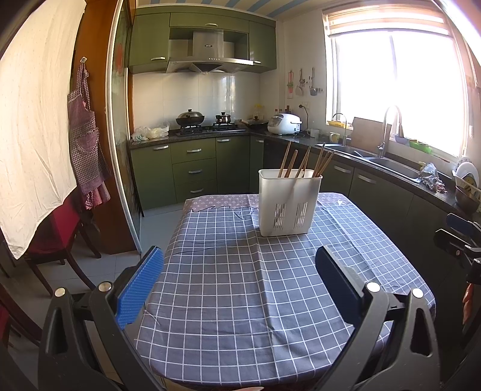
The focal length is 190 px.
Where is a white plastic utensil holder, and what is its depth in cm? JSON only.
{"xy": [288, 202], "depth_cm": 41.5}
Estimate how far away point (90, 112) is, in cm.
77.9
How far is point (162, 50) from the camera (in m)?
1.336
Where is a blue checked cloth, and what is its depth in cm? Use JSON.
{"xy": [225, 289], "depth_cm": 31.5}
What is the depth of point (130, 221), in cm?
120.7
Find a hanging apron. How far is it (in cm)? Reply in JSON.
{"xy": [86, 141], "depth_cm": 82.5}
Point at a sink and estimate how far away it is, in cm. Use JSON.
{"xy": [388, 162], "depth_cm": 99.2}
